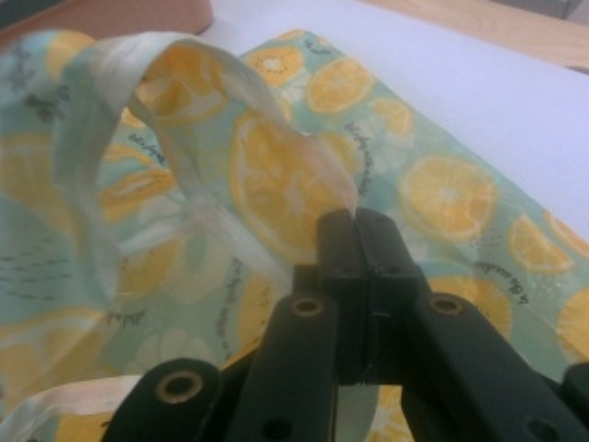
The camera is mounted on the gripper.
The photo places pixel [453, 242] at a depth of 19.4 centimeters.
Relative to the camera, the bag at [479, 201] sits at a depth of 20.0 centimeters.
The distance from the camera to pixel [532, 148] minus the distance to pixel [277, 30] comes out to -12.6 centimeters.
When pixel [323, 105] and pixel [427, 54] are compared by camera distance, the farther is pixel [427, 54].
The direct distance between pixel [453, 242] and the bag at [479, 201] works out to 2.7 centimeters.
